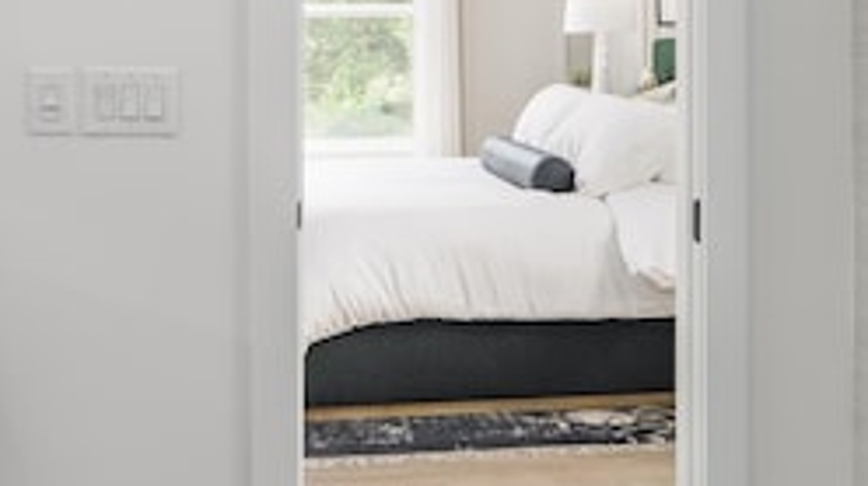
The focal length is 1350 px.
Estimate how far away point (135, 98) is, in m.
2.418
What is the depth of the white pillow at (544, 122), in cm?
523.8
